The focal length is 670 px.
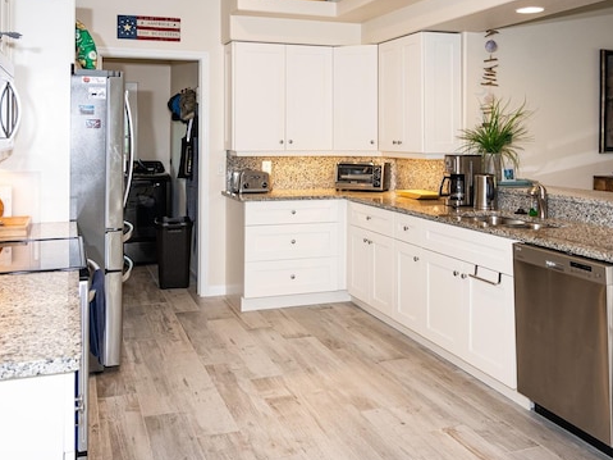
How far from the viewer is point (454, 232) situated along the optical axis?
12.5ft

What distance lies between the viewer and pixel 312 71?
555 centimetres

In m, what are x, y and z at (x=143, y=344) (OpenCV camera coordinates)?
(-1.07, 0.75, 4.46)

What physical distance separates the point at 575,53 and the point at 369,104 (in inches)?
67.1

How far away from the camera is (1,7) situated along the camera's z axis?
9.43 feet

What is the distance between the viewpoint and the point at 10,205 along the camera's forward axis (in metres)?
3.62

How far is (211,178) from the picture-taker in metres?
5.76

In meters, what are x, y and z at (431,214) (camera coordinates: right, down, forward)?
(0.78, -0.10, 4.13)

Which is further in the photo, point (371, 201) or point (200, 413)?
point (371, 201)

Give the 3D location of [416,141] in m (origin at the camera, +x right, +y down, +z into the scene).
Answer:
(0.83, -0.67, 5.03)

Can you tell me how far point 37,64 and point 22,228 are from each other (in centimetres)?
97

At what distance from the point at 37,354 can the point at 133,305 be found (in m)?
4.14

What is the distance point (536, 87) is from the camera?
515 centimetres

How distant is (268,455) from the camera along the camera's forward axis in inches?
114

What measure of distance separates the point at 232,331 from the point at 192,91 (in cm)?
283

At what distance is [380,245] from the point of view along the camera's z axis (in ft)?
15.9

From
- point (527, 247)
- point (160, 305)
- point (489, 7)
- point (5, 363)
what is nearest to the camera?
point (5, 363)

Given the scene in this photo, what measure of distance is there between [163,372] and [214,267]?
1980 mm

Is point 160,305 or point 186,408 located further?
point 160,305

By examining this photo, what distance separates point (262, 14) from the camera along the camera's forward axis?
5.28 metres

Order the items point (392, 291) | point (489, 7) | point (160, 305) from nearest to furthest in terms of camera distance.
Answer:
1. point (489, 7)
2. point (392, 291)
3. point (160, 305)

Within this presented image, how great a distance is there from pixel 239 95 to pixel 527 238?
297 centimetres

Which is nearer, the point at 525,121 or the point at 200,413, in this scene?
the point at 200,413
